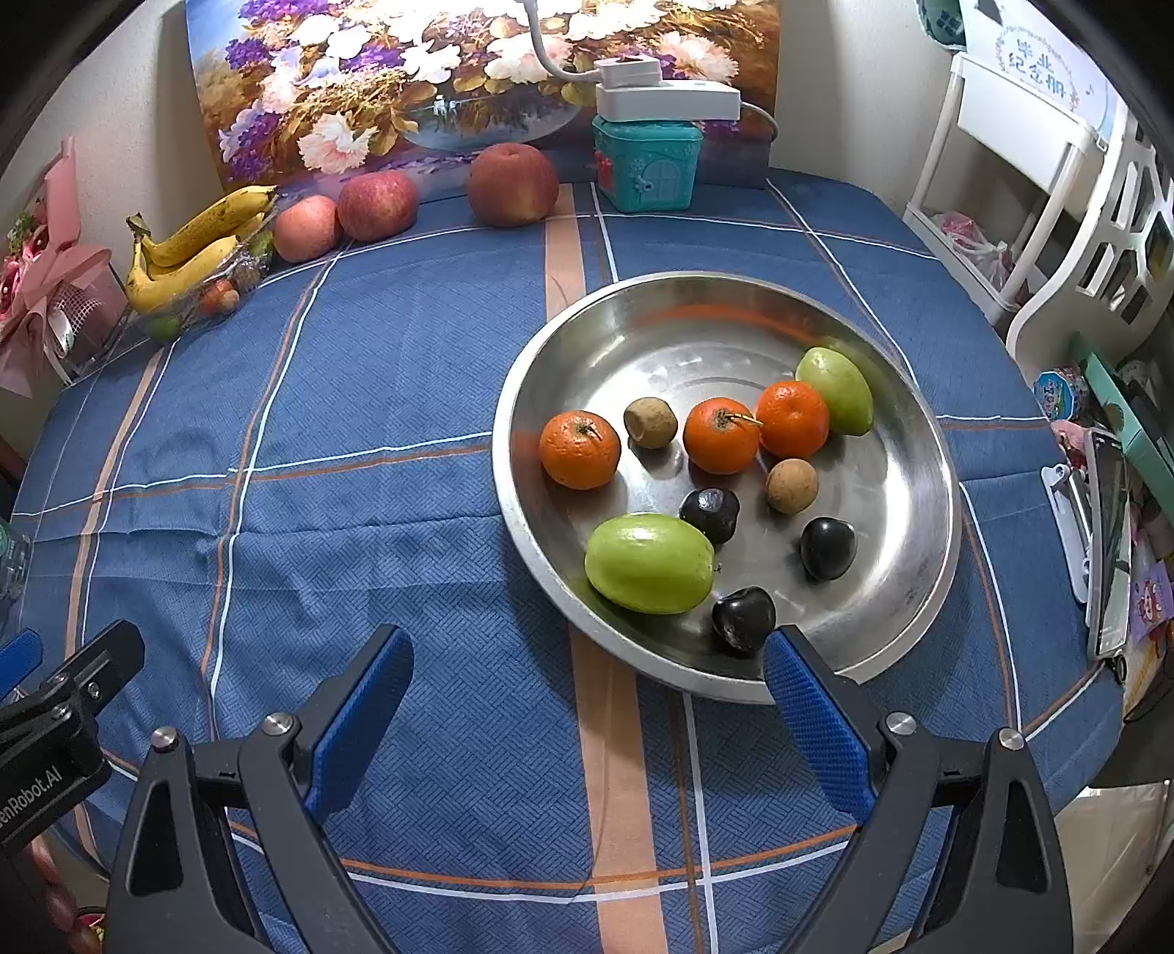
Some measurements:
- Is a small cleared corner of the counter enough for the small brown fruit at column 792, row 485 if it's enough for the steel bowl at column 687, row 339? Answer in JSON.
- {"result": "yes"}
- If a printed copy of the photo were rotated by 180 degrees twice, where would the small brown fruit at column 792, row 485 be, right or left? Answer in JSON.
- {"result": "right"}
